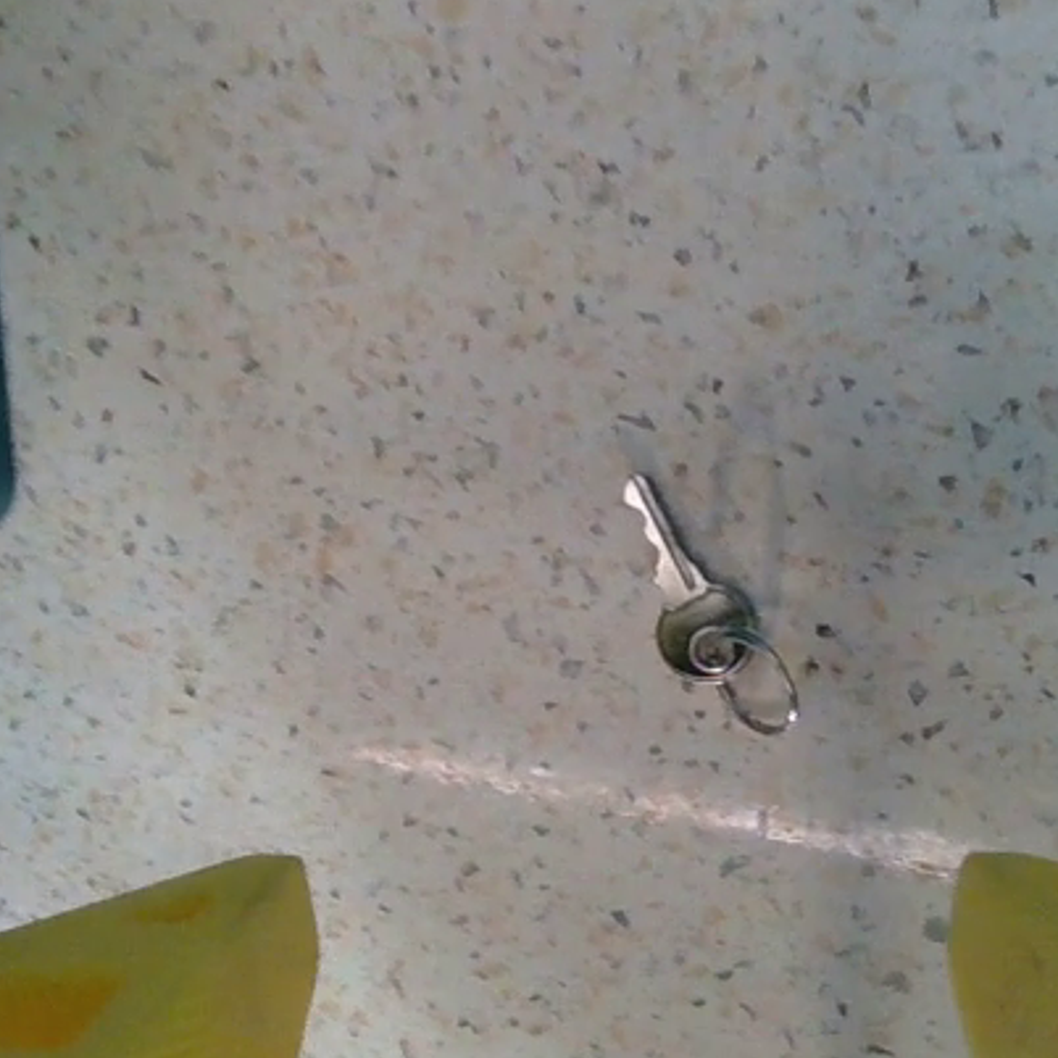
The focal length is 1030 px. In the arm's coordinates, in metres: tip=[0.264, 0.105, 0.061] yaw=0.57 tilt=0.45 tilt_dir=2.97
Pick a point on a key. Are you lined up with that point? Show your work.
Key: pixel (677, 585)
Going straight down, the gripper lands at: (759, 709)
Error right in the image ≈ -0.012 m
Error up in the image ≈ 0.017 m
Image right, in the arm's axes = (cos(yaw), sin(yaw)) = (cos(0.57), sin(0.57)) = (0.842, 0.540)
Image up, in the arm's axes = (-sin(yaw), cos(yaw)) = (-0.540, 0.842)
Move = error right * image right + error up * image up = -0.012 * (0.842, 0.540) + 0.017 * (-0.540, 0.842) = (-0.019, 0.008) m
Target = tip + move = (0.264, 0.105) + (-0.019, 0.008) = (0.245, 0.113) m
Distance to move = sqrt((-0.019)^2 + 0.008^2) = 0.021 m
Lined up (within 0.02 m)? 0.021 >= 0.02, so no
